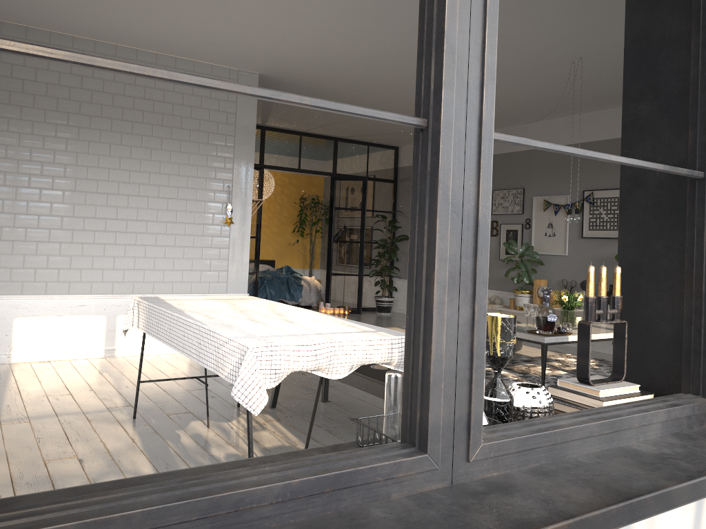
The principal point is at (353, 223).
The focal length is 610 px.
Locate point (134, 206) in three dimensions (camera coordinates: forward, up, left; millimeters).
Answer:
(5941, 161, 2125)

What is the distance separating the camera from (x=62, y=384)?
4699 millimetres

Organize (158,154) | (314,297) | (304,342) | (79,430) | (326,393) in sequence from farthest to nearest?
(314,297)
(158,154)
(326,393)
(79,430)
(304,342)

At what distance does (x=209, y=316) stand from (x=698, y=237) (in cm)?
230

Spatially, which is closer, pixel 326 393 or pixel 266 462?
pixel 266 462

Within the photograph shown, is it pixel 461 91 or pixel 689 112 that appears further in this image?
pixel 689 112

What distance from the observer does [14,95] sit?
5391 mm

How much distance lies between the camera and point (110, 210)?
19.1 feet

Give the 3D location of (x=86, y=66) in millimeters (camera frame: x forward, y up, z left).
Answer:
(737, 189, 322)

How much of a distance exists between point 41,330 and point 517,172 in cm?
635

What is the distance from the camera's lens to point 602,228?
296 inches

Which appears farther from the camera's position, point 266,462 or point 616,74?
point 616,74

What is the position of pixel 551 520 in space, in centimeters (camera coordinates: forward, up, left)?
(90, -44, -29)

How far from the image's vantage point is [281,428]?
386 centimetres

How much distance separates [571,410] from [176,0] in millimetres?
4328

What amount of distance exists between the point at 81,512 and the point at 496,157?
29.0 feet

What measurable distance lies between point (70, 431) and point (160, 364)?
2000mm

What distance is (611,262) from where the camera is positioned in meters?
7.42

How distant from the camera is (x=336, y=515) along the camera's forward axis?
0.88 m

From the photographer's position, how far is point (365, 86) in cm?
701

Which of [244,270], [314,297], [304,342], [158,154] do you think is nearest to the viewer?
[304,342]

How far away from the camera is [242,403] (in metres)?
2.28

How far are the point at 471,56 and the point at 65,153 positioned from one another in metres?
5.39
